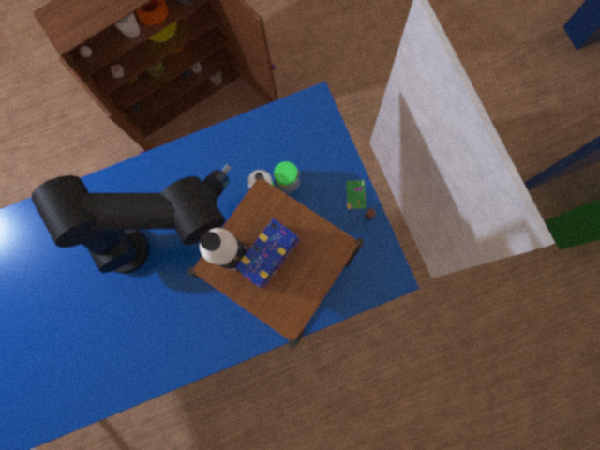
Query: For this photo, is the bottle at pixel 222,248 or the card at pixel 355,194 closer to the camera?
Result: the bottle
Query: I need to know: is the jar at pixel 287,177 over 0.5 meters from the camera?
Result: yep
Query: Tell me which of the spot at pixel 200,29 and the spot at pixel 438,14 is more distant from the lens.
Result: the spot at pixel 438,14
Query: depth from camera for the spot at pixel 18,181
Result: 2.23 meters
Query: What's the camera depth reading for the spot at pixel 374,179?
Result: 2.15 meters
